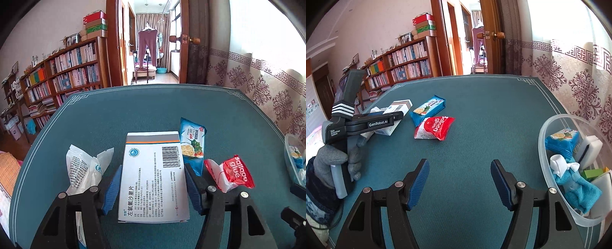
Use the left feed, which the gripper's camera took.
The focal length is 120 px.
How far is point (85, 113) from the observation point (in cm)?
28.5

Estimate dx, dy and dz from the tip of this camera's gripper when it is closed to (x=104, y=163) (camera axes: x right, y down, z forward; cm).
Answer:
(-6.5, 0.2, 1.0)

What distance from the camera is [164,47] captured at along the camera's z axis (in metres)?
3.284

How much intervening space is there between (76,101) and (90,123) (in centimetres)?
18.3

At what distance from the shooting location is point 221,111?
0.285 m

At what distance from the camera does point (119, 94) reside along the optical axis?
0.359 m

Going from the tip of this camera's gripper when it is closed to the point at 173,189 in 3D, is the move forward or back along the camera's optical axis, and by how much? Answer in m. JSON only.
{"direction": "back", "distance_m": 0.033}

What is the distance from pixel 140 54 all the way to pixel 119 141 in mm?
2712

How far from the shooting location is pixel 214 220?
0.149 ft

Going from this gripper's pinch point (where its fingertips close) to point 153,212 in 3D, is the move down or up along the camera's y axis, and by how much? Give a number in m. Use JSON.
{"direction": "down", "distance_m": 0.031}

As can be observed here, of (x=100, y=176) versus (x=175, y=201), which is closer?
(x=175, y=201)

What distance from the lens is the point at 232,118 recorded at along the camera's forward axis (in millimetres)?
266

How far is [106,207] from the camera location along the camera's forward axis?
65 mm

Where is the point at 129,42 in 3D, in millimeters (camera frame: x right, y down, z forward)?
(-606, -2269, 2202)

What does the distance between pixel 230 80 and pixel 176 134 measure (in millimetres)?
670

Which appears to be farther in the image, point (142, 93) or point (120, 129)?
point (142, 93)

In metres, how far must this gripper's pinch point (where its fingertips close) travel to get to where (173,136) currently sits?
0.041

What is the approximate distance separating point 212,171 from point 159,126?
13.9cm

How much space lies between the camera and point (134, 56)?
246.1cm

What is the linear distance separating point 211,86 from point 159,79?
297.7 cm

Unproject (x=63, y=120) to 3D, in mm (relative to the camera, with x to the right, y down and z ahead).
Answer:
(-260, -40, 265)

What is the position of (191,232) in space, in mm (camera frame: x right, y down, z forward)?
(45, 118, 101)

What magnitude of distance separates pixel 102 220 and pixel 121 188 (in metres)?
0.069

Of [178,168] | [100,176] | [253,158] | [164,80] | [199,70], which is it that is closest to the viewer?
[178,168]

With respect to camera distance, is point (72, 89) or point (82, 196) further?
point (72, 89)

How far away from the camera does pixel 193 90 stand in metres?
0.383

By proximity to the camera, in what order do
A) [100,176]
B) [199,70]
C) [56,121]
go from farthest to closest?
[199,70], [56,121], [100,176]
